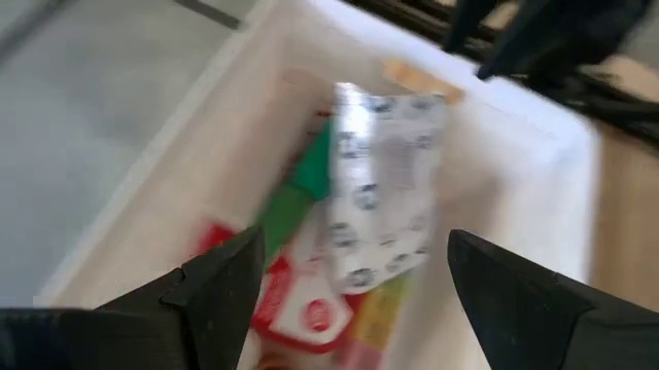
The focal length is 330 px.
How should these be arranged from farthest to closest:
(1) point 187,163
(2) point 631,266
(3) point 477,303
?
(2) point 631,266 → (1) point 187,163 → (3) point 477,303

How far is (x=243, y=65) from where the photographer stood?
0.873 feet

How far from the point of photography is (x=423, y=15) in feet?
1.927

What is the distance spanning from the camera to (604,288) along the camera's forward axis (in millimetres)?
468

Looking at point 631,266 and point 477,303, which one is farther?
point 631,266

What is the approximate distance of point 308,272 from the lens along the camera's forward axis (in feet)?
1.077

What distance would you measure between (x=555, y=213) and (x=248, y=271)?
287 millimetres

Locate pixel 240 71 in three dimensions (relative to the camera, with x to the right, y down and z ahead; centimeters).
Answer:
(-7.3, -9.3, 26.5)

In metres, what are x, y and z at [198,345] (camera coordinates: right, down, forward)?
(-0.026, 0.031, 0.064)

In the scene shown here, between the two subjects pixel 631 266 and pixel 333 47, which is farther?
pixel 631 266

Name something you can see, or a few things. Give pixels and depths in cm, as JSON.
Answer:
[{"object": "green roll", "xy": [293, 195], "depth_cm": 32.7}, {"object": "white wipes pack", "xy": [386, 185], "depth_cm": 29.6}, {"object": "red first-aid case", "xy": [300, 309], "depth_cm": 31.4}]

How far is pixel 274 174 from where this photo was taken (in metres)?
0.325

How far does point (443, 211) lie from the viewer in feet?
1.487

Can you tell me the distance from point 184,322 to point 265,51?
276 mm

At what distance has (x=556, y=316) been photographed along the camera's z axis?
0.064m

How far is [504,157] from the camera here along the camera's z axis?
1.176ft

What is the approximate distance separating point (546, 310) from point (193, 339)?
0.069 metres

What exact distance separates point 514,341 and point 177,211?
0.796ft
